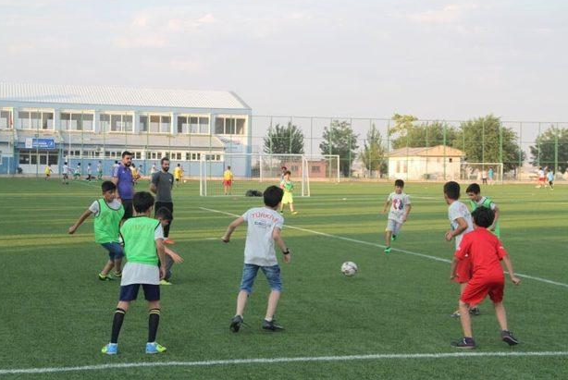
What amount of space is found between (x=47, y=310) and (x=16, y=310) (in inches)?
14.2

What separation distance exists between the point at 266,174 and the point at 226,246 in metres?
38.8

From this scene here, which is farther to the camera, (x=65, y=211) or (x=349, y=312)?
(x=65, y=211)

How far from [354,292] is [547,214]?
20601mm

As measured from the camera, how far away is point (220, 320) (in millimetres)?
9213

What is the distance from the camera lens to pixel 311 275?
1316cm

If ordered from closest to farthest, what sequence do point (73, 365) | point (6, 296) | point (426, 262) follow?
point (73, 365), point (6, 296), point (426, 262)

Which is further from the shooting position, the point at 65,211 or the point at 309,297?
the point at 65,211

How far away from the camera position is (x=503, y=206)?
36.0 m

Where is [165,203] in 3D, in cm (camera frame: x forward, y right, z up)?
(1593, -235, -27)

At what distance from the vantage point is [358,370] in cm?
697

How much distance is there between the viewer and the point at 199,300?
10597 mm

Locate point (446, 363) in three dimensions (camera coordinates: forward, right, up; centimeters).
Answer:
(725, 146, -157)

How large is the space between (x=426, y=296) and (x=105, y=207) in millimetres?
4847

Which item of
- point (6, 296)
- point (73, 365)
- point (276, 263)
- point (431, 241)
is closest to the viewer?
point (73, 365)

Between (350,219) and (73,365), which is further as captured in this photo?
(350,219)

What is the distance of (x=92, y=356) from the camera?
7.35 meters

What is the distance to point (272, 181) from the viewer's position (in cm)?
5828

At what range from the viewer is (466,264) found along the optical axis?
7932 millimetres

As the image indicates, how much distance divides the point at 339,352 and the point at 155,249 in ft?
6.53

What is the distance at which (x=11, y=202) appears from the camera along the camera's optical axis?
34932 mm

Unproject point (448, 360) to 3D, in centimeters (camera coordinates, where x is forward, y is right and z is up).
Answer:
(738, 150, -156)

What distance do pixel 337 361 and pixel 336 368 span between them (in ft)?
0.90
